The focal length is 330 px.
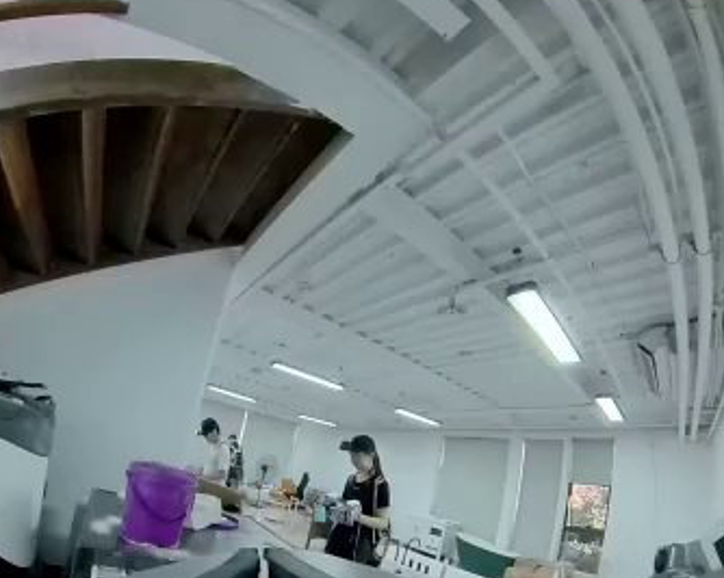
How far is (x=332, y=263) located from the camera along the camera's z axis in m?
2.700

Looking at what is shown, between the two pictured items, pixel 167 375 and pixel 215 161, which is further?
pixel 167 375

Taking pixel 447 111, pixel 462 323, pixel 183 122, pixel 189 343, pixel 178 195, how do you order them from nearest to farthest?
pixel 183 122, pixel 447 111, pixel 178 195, pixel 189 343, pixel 462 323

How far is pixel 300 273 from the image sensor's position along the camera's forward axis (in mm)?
2884

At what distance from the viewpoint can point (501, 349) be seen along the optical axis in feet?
11.591

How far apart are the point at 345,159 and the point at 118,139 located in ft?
3.155

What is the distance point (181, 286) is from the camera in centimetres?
195.6

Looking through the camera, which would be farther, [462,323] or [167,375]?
[462,323]

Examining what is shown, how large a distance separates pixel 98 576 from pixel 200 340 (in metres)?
1.777

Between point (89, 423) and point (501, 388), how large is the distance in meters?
4.774

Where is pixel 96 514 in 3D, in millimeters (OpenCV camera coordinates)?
(-613, 515, 473)

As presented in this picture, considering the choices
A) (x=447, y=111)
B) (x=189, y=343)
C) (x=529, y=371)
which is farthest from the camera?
(x=529, y=371)

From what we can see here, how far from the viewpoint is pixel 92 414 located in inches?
51.53

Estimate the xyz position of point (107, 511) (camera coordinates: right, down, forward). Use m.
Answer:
(-0.615, 0.535, 0.511)

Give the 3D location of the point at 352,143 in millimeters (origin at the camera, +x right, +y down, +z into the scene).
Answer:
(-21, -632, 1475)

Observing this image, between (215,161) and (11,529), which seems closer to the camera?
(11,529)

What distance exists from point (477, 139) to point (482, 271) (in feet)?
3.913

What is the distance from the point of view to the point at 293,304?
10.914 feet

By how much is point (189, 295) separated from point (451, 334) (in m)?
2.566

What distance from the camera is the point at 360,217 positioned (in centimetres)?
224.3

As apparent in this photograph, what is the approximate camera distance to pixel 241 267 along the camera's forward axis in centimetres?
239.0

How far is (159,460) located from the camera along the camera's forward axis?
1.498 m

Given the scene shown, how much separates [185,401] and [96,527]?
57.56 inches
